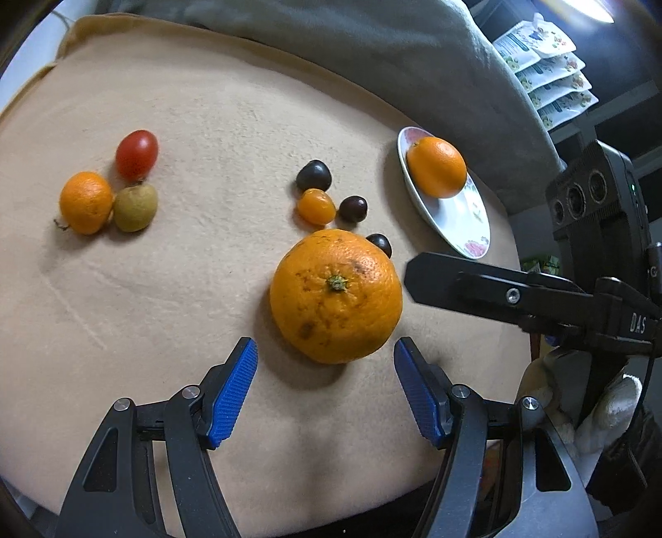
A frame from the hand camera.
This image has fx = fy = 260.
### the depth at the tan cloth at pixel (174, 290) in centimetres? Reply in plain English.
Estimated at 12.5 centimetres.

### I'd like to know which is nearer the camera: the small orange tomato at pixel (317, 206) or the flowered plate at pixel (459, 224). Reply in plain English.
The small orange tomato, I think.

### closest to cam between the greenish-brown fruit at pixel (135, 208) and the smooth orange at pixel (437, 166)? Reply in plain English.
Should be the greenish-brown fruit.

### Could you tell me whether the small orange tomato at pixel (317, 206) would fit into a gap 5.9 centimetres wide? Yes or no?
yes

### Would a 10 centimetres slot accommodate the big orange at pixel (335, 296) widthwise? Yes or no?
yes

